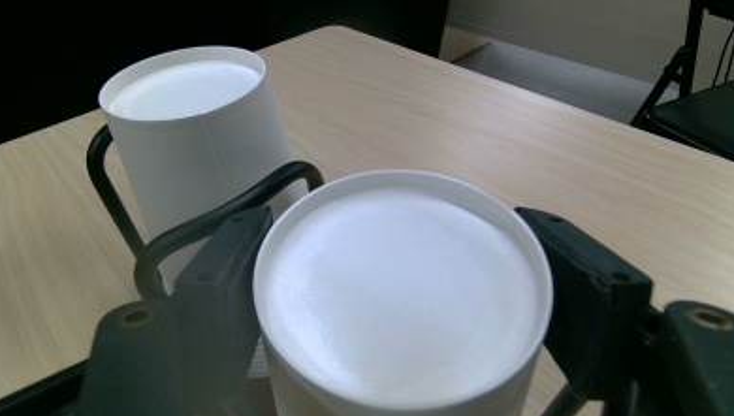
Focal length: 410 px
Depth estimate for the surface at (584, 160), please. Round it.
14 in
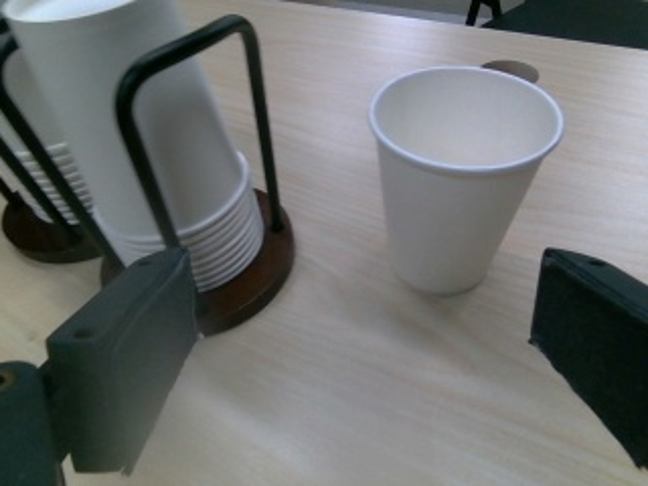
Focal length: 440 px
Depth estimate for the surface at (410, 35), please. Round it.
17 in
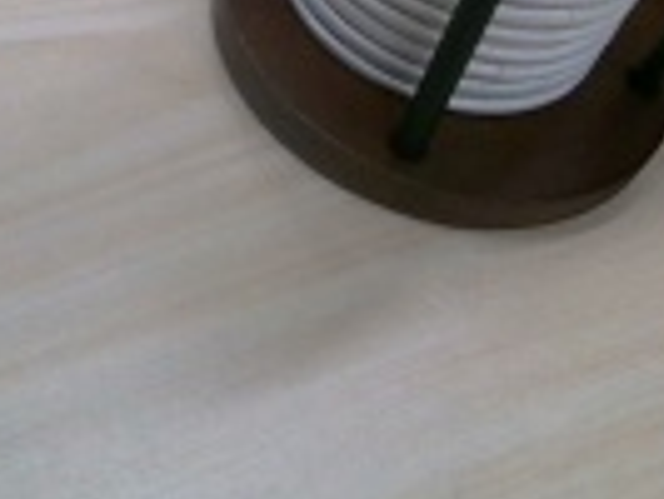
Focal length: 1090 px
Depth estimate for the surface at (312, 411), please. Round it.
8 in
